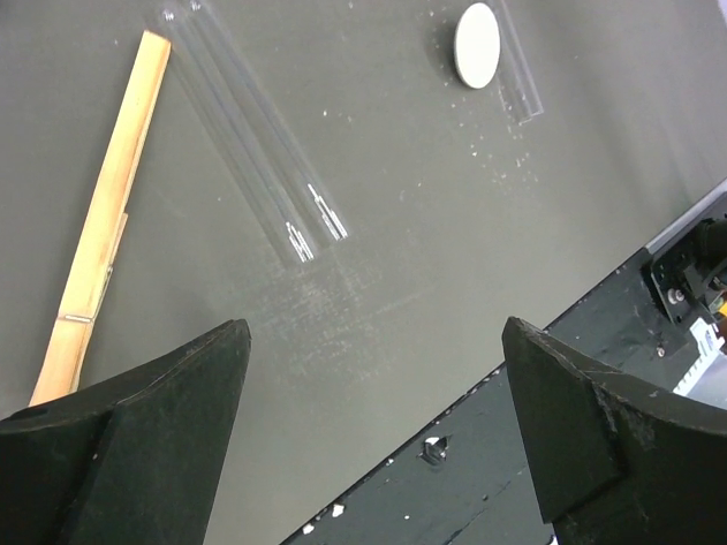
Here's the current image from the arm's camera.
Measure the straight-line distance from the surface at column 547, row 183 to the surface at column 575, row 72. 11.4 centimetres.
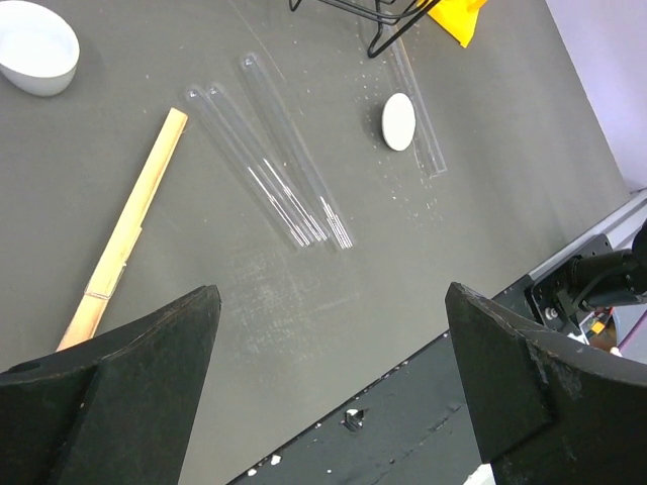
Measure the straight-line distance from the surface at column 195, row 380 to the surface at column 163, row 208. 17.5 centimetres.
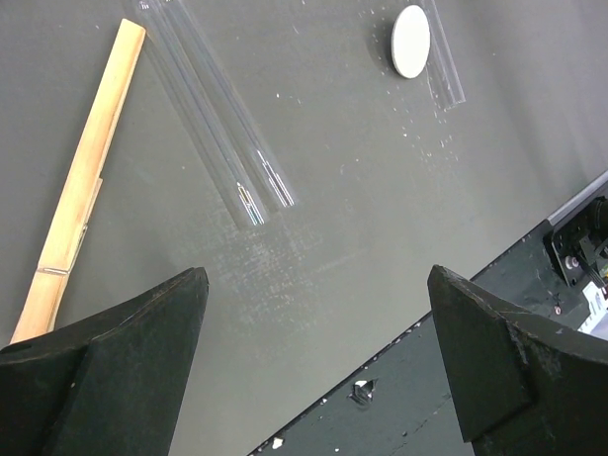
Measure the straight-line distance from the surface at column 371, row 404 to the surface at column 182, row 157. 20.4 centimetres.
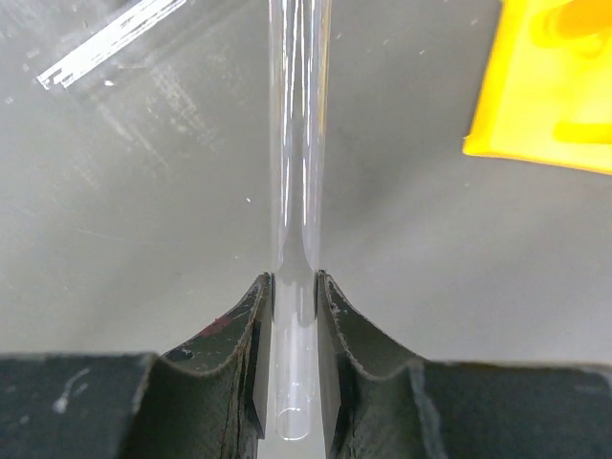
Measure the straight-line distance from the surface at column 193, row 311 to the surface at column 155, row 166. 8.3 centimetres.
